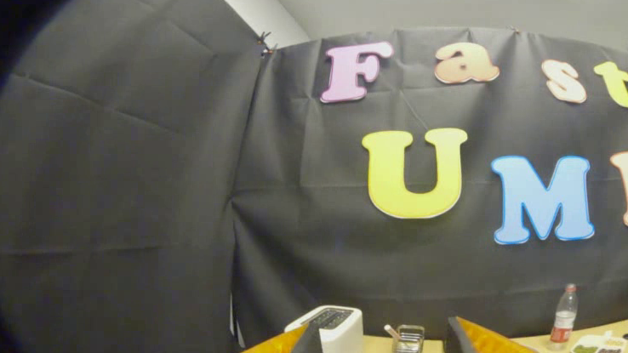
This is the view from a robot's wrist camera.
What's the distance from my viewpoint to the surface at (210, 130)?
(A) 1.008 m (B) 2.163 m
(A)
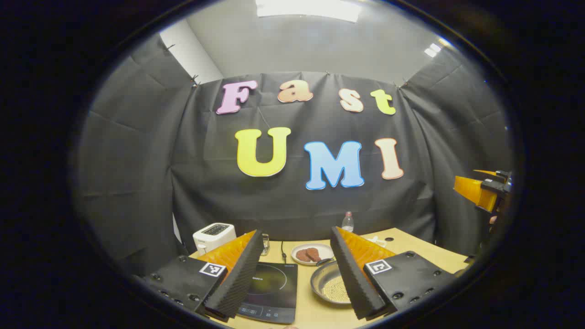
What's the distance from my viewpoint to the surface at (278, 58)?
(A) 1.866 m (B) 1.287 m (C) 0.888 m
(A)
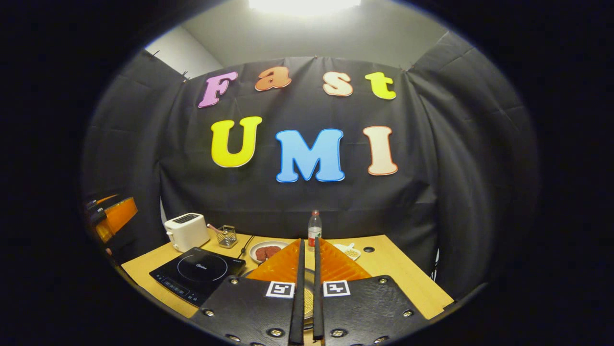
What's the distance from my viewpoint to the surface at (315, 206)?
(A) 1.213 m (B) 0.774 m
(B)
